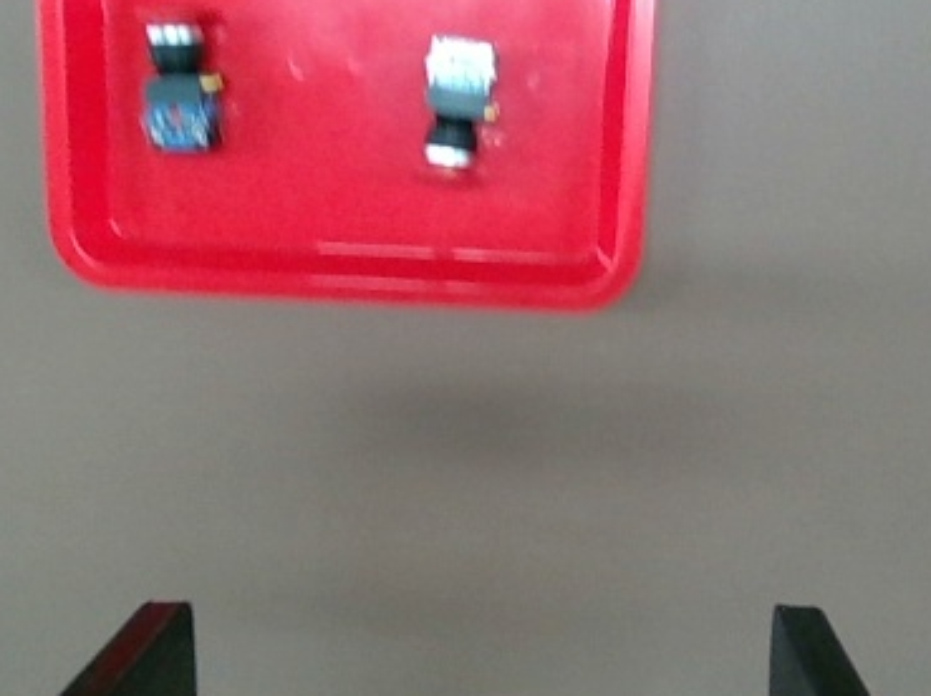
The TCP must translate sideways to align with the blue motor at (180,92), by 7 inches left.
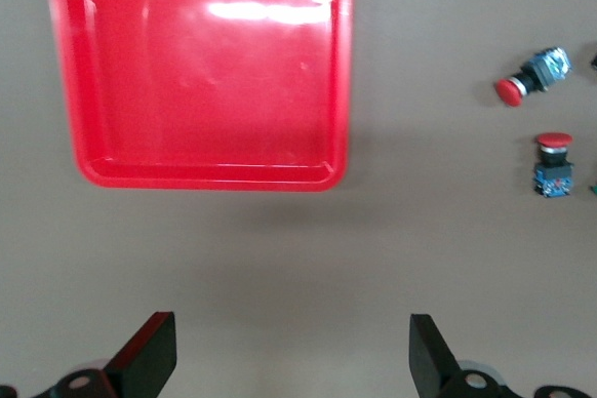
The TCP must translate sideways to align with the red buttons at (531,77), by 10 inches right.
